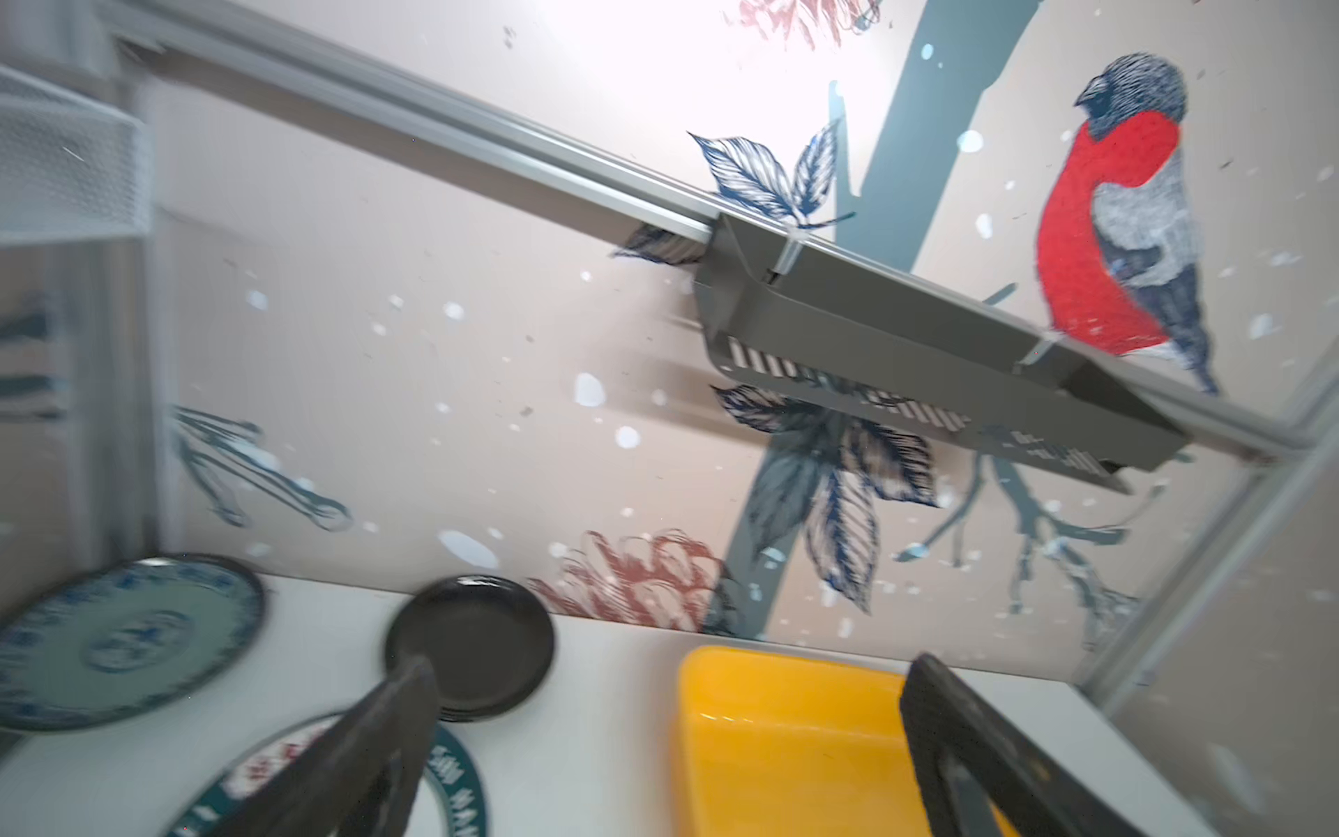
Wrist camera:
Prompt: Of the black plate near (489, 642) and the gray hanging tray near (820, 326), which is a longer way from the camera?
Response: the black plate

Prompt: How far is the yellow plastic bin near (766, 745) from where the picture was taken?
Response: around 44.6cm

